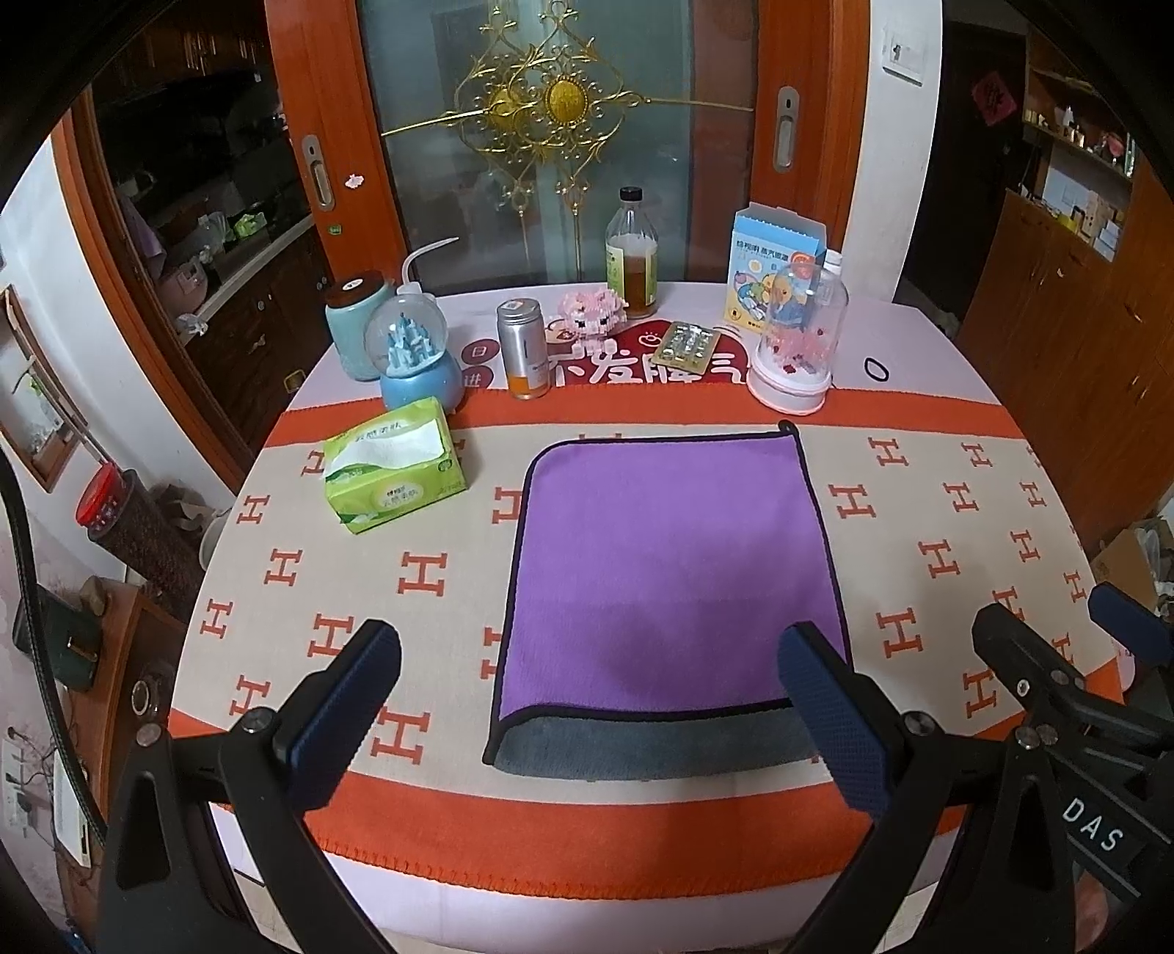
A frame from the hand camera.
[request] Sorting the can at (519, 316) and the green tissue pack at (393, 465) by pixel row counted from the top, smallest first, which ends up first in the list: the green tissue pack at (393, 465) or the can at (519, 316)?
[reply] the can
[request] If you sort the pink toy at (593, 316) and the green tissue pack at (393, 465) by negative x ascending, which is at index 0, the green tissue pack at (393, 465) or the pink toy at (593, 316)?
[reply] the pink toy
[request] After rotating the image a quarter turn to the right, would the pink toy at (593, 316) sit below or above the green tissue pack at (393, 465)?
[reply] below
